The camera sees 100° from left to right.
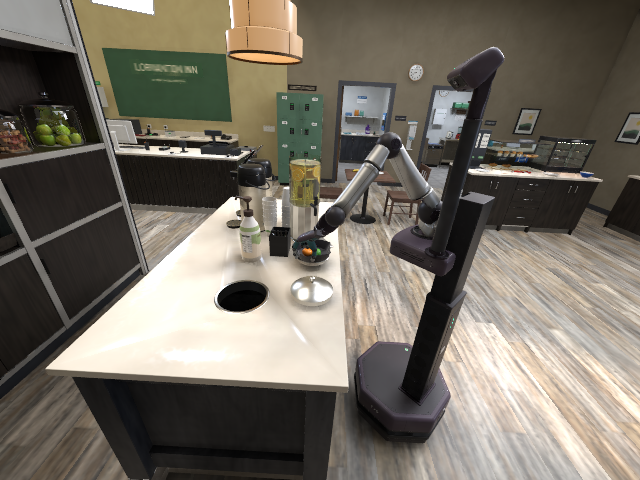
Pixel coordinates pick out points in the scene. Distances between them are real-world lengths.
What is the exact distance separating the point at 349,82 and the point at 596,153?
5.31 metres

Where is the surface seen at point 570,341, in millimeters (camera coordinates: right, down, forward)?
(2087, 846, 2224)

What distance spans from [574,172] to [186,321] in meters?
5.58

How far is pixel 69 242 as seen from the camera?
1.95 meters

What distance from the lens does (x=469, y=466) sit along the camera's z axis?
140.2 centimetres

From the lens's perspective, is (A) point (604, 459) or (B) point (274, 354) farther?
(A) point (604, 459)

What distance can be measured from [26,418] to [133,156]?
11.619 ft

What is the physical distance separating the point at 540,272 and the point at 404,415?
114.38 inches

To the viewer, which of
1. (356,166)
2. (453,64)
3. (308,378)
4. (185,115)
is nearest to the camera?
(308,378)

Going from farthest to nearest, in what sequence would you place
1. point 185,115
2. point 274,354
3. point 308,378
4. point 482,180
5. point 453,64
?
point 185,115 → point 453,64 → point 482,180 → point 274,354 → point 308,378

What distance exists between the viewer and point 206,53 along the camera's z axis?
535.7 cm

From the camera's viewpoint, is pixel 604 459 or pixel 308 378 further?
pixel 604 459

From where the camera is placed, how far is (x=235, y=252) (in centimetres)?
149.4

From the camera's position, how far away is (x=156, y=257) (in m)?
3.09

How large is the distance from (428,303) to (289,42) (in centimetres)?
142.4

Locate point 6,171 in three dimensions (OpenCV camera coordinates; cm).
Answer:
(-180.5, -39.4, 153.7)

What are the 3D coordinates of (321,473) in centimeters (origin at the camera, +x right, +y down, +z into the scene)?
(0.6, 96.5, 110.3)

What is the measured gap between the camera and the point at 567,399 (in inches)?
69.41

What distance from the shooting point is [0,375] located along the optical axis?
1.56 m

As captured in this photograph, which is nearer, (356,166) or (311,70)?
(311,70)

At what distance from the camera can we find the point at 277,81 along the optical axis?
5.56 meters

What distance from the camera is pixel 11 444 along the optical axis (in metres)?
1.39

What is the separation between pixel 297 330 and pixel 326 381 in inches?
9.00
